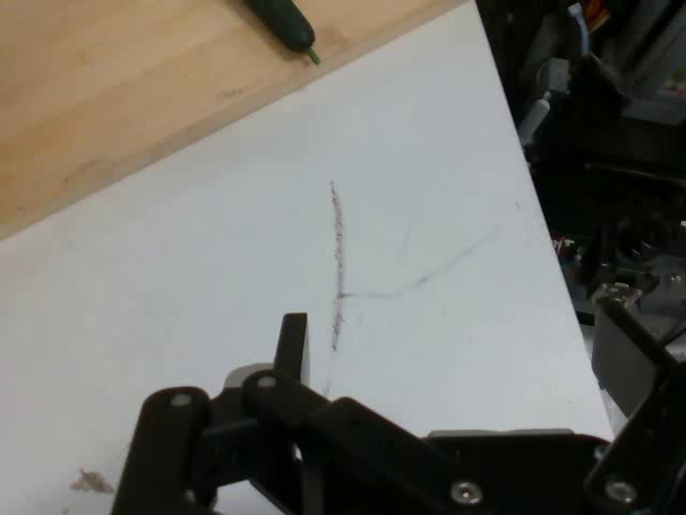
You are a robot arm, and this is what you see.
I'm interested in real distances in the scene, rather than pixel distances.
Q: how far apart the spot at column 226, row 320 and the spot at column 405, row 467
A: Between the spot at column 226, row 320 and the spot at column 405, row 467, the distance is 25.8cm.
Q: how much further is the spot at column 76, row 416 than the spot at column 405, row 467 from the cam
A: Along the optical axis, the spot at column 76, row 416 is offset behind the spot at column 405, row 467 by 22.9cm.
Q: Tell me how far into the scene the spot at column 167, row 180 sits, measured from the camera.
A: The spot at column 167, row 180 sits 37.2cm from the camera.
Q: Depth estimate for the spot at column 311, row 49, please.
A: The estimated depth of the spot at column 311, row 49 from the camera is 39.2cm.
